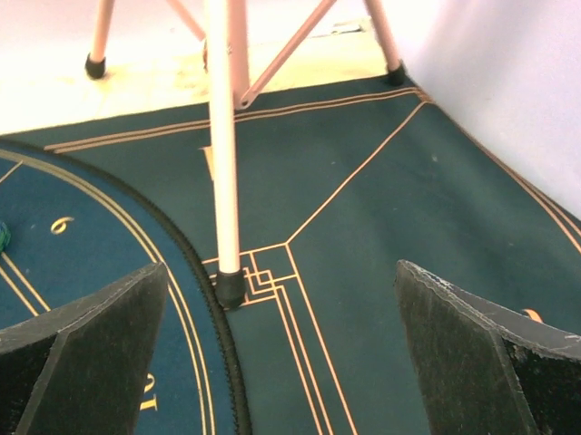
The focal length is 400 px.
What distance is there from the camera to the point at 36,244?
279 mm

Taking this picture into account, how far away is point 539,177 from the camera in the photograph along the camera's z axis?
340 mm

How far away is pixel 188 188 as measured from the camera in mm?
324

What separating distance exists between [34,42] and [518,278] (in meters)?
0.527

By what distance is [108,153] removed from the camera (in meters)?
0.344

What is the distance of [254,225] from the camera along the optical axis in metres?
0.303

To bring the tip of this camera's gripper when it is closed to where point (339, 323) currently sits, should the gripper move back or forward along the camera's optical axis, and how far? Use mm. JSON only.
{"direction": "forward", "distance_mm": 109}

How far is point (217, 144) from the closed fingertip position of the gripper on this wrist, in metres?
0.106

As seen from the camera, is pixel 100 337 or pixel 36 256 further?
pixel 36 256

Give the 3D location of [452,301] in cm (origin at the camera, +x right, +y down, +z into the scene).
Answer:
(4.3, 2.2, 10.4)

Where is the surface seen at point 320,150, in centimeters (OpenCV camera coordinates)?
(2.7, -6.0, 35.8)

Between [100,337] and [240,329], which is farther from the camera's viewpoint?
[240,329]

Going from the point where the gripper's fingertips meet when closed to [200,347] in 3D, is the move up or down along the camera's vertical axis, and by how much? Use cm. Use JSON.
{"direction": "down", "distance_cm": 5.1}

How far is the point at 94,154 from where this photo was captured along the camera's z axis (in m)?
0.342

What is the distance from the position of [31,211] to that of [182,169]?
0.119 metres

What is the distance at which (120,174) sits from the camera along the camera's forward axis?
1.081 feet

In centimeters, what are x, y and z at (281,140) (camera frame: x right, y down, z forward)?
(-0.8, -7.1, 36.5)

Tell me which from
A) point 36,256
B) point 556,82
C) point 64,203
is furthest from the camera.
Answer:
point 556,82

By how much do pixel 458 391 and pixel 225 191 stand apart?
16.4cm

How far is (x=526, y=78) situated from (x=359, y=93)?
151 mm

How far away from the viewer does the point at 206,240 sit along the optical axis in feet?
0.956

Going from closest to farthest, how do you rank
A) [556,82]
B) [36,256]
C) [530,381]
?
[530,381] < [36,256] < [556,82]

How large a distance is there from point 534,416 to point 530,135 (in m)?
0.345

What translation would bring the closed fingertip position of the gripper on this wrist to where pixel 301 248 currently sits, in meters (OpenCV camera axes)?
(0.013, -0.005, 0.143)

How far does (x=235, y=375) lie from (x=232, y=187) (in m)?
0.111

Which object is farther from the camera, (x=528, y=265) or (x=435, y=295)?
(x=528, y=265)

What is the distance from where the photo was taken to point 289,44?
343mm
